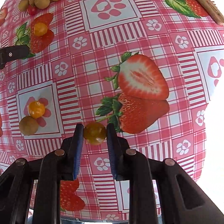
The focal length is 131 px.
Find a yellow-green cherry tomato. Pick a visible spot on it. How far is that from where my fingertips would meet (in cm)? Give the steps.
Where the fingertips would meet: pixel (95, 131), depth ~ 12.9 cm
Yellow-green cherry tomato: pixel (95, 133), depth ~ 11.3 cm
Forward = object depth - fingertip depth = 11.3 - 12.9 = -1.6 cm
Right of the fingertips ~ 0.0 cm
Down from the fingertips ~ -0.2 cm
Straight-line distance = sqrt(forward**2 + right**2 + down**2) = sqrt((-1.6)**2 + 0.0**2 + (-0.2)**2) = 1.6 cm
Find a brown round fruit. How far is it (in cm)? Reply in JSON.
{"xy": [28, 125], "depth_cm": 14.3}
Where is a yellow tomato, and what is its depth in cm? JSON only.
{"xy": [36, 109], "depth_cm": 14.6}
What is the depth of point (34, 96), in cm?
16.6
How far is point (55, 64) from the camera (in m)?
0.161
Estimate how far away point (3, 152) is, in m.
0.179
